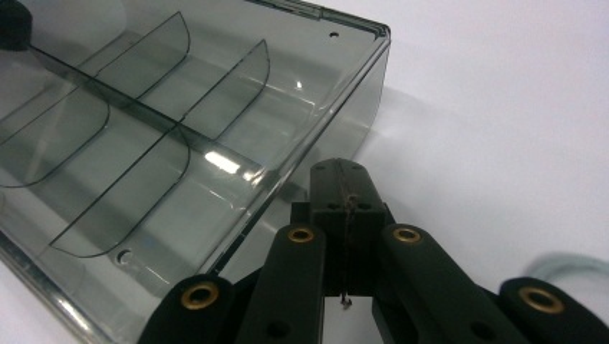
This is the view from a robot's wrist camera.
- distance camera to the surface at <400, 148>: 14.2 centimeters
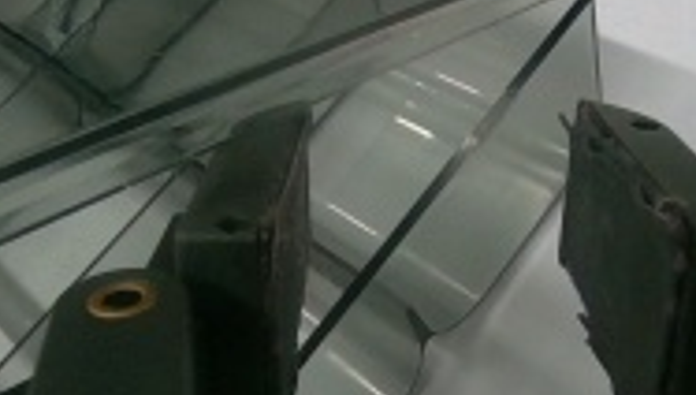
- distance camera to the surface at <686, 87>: 17.2 centimeters
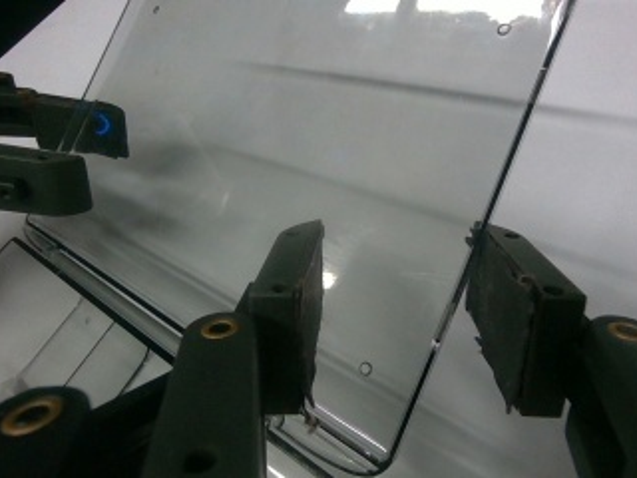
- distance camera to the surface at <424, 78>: 21.4 centimeters
